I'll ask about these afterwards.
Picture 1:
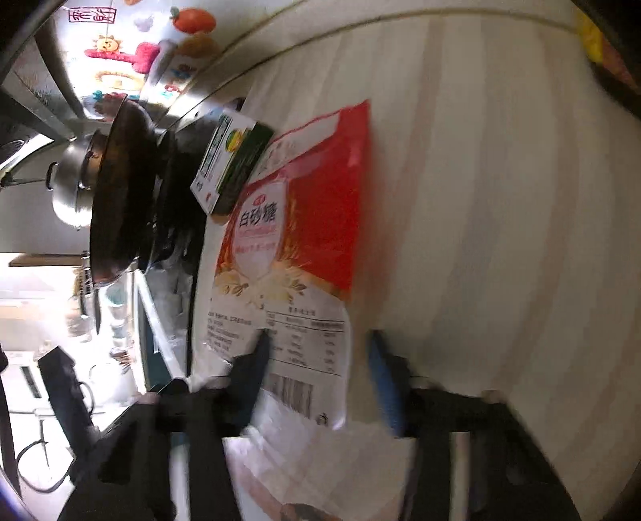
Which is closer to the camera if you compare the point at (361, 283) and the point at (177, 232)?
point at (361, 283)

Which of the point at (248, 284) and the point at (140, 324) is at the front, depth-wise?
point at (248, 284)

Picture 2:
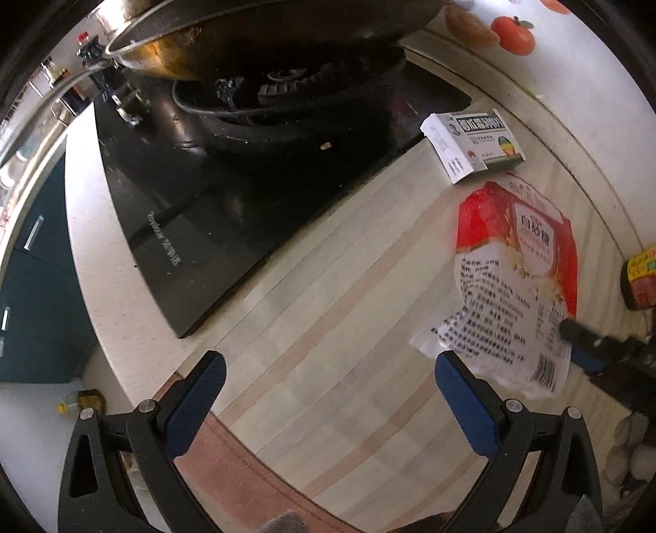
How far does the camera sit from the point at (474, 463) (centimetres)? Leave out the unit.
15.1

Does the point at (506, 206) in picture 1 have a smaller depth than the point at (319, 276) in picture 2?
yes

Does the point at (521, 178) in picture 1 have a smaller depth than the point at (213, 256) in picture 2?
yes

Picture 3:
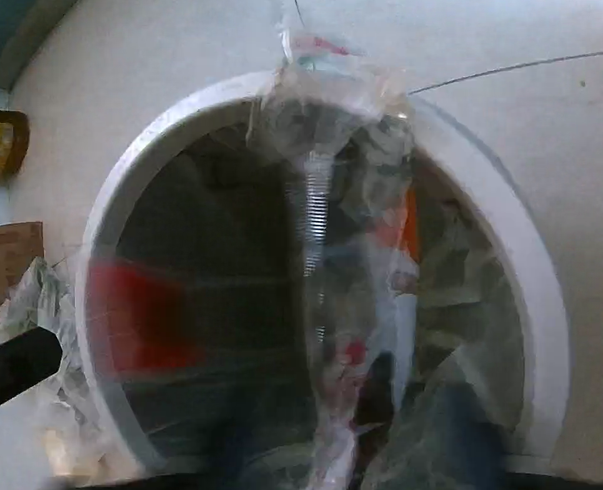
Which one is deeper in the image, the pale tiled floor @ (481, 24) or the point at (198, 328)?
pale tiled floor @ (481, 24)

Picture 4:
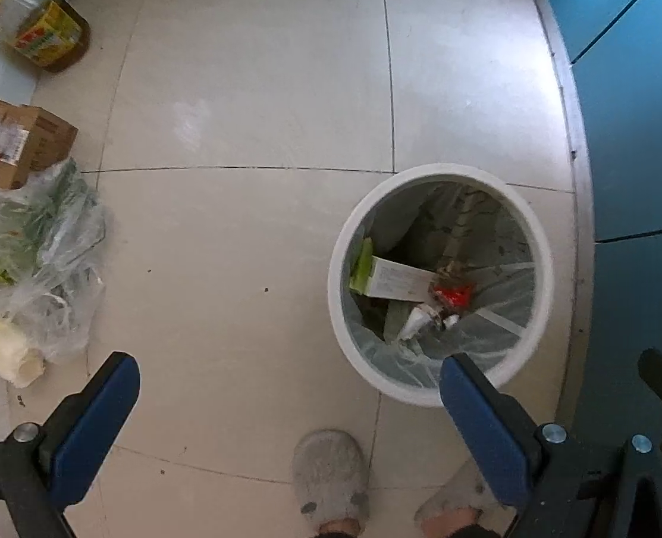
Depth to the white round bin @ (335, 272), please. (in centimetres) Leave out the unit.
36.1

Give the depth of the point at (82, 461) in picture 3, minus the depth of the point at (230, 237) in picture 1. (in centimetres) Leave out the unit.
44.4

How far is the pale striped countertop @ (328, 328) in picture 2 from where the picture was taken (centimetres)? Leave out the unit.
18.1

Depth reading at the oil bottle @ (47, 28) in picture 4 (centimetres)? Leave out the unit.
46.9

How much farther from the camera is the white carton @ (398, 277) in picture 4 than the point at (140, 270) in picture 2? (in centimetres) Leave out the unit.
25.9

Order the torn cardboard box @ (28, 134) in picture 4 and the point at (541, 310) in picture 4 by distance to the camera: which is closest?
point at (541, 310) in picture 4

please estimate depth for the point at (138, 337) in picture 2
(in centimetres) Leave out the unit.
18.2

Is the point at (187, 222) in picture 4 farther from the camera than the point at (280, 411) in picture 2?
yes

